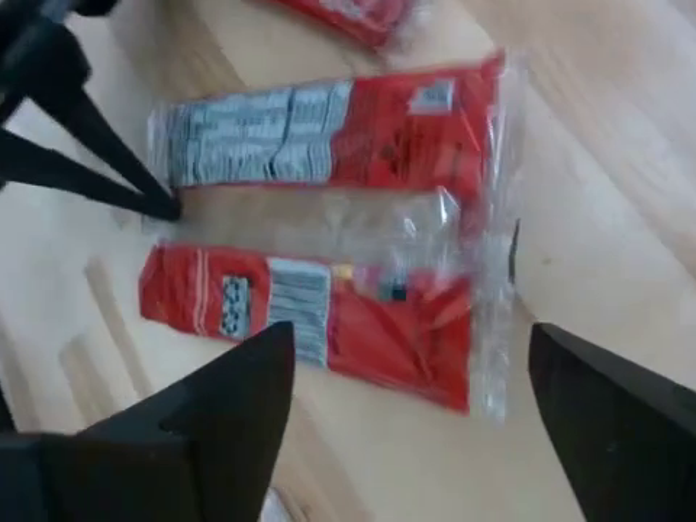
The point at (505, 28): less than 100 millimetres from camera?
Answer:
no
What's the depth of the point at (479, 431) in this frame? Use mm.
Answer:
163 millimetres
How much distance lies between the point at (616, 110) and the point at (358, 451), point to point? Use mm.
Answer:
153 millimetres
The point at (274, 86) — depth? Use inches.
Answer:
8.1 inches
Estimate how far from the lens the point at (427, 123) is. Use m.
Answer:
0.155 metres
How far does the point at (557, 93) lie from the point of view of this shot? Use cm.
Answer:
15.5 centimetres
